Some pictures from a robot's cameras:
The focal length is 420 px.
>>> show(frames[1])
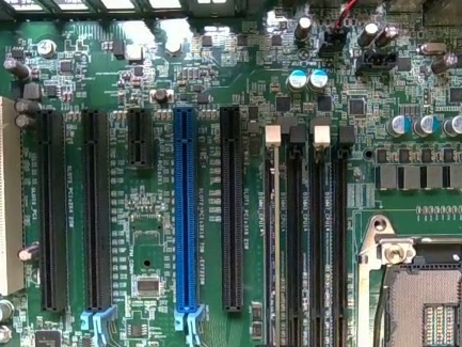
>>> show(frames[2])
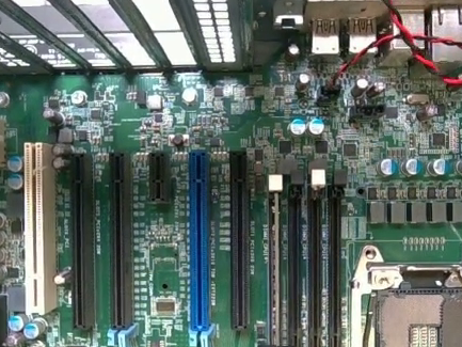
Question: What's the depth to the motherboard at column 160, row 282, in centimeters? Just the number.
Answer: 21.9

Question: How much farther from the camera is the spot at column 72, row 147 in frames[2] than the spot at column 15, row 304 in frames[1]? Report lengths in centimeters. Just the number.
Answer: 3.1

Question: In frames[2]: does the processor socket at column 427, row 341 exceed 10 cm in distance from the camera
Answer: yes

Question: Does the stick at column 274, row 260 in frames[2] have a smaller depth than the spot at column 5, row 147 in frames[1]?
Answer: no

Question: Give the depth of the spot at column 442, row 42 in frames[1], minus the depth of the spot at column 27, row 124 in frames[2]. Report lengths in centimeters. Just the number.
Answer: -3.5

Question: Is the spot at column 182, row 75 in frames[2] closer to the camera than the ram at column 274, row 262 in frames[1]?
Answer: no

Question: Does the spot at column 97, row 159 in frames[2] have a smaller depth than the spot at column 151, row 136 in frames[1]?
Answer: no

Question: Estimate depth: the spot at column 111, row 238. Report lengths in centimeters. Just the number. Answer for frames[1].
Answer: 19.4

